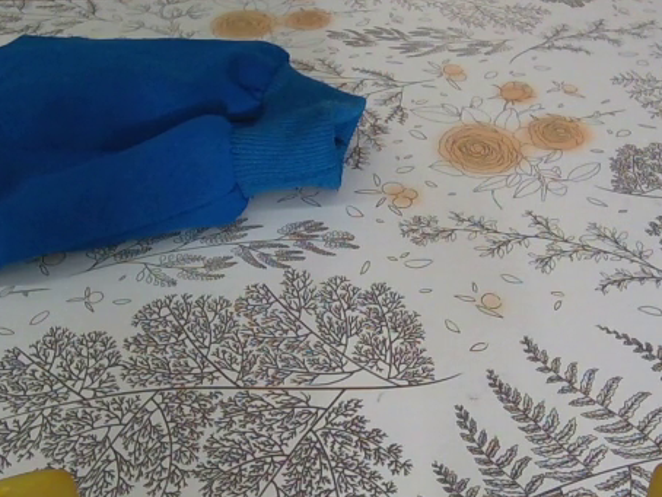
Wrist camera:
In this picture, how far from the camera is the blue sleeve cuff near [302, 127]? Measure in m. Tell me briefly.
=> I'd estimate 0.227 m.
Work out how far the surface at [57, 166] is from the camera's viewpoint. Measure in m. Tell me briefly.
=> Estimated at 0.221 m.
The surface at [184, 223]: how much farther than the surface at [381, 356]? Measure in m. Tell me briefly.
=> Looks like 0.031 m.
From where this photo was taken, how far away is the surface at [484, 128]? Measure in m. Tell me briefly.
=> I'd say 0.284 m.
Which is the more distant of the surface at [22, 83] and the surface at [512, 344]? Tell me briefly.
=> That would be the surface at [22, 83].
